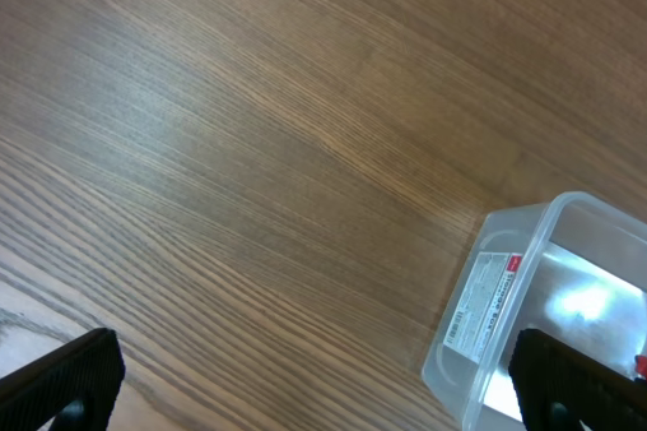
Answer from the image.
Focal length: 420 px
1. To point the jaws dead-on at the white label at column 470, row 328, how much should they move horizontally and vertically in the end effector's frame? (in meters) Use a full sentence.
It's 0.110 m right and 0.141 m down in the gripper's frame.
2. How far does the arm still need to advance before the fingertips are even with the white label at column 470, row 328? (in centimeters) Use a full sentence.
Projected onto the approach axis, the distance from the fingertips to the white label at column 470, row 328 comes to 15.8 cm.
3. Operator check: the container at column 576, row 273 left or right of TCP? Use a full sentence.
The container at column 576, row 273 is positioned to the gripper's right.
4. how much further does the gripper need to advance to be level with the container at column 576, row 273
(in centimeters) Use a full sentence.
For the fingertips to be even with the container at column 576, row 273, the arm must advance 24.0 cm.
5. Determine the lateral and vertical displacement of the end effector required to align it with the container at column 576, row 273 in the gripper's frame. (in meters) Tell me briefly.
You'd move 0.236 m right and 0.152 m down.
